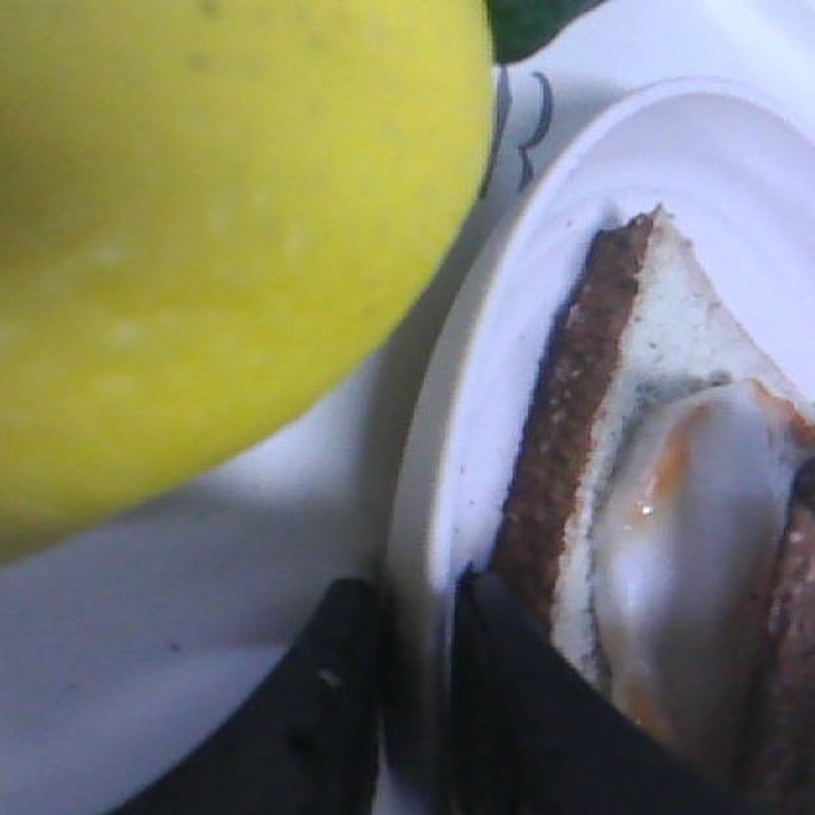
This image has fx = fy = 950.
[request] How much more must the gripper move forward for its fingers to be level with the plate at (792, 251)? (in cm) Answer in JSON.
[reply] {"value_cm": 12.3}
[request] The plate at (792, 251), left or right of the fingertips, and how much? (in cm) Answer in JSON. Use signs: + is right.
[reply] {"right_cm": 8.9}
